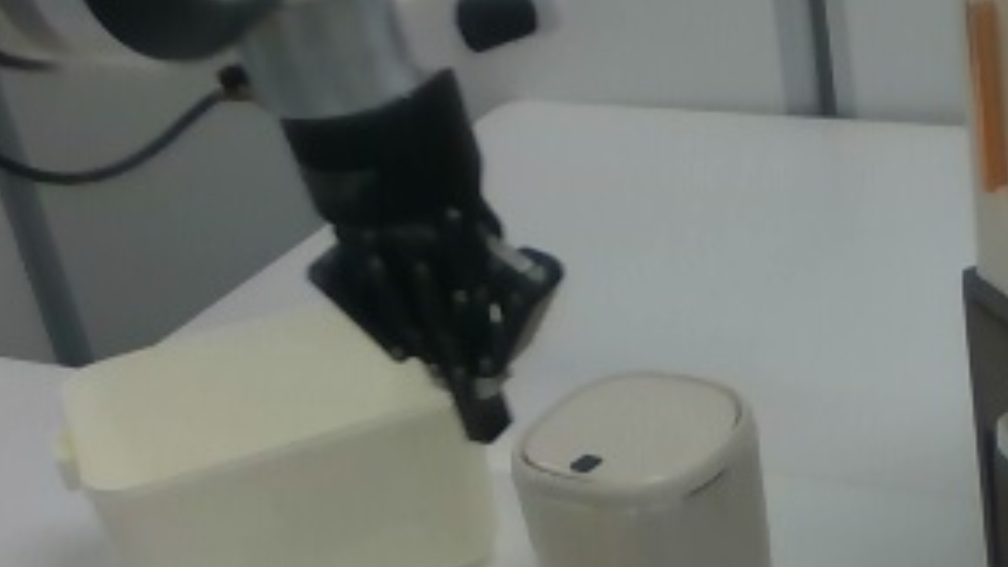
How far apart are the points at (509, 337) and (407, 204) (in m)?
0.076
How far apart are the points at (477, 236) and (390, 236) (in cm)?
4.6
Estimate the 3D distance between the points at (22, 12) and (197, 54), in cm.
5.9
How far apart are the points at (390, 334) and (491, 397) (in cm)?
5.3
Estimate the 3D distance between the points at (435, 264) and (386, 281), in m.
0.029
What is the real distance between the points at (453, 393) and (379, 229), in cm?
10.5
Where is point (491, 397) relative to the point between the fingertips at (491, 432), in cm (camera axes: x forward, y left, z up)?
-2.6, -0.3, 1.4
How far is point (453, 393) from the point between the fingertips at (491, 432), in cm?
3.1
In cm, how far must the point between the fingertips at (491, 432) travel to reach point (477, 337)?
4.9
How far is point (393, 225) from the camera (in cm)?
87.4
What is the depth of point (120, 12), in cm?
72.2
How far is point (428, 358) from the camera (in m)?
0.949
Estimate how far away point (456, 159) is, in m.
0.875
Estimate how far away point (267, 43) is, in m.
0.823
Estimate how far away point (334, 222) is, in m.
0.882
